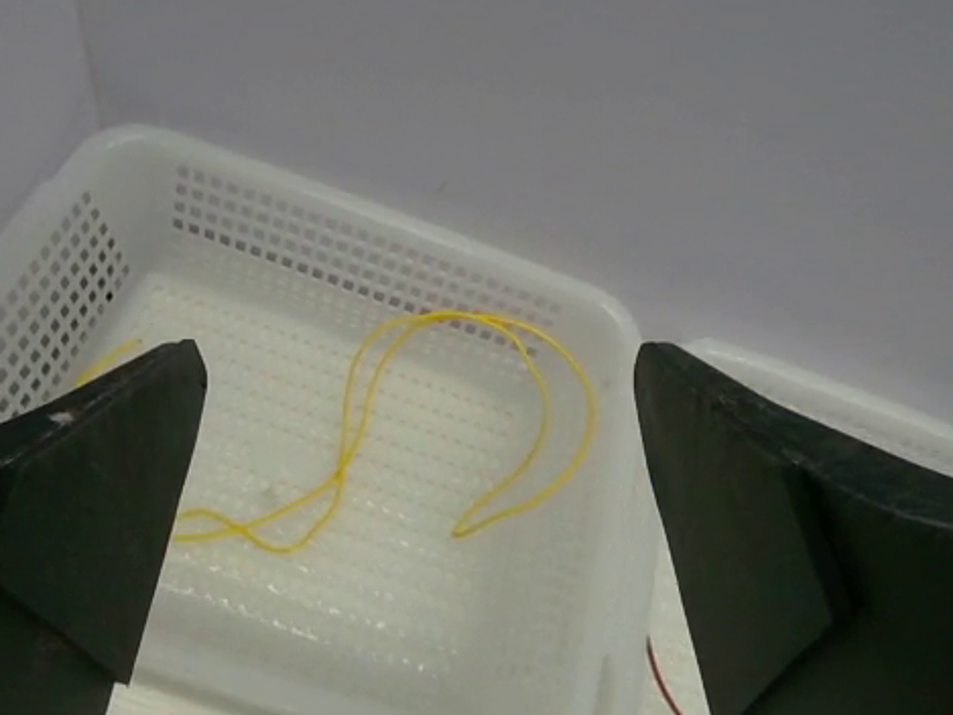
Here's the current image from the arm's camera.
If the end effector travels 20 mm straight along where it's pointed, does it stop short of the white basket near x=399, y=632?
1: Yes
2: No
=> 1
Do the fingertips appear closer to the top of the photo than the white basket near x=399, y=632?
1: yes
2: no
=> 1
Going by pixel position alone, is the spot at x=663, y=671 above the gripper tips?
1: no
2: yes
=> 1
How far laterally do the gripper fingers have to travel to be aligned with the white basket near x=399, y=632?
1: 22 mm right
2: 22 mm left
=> 2
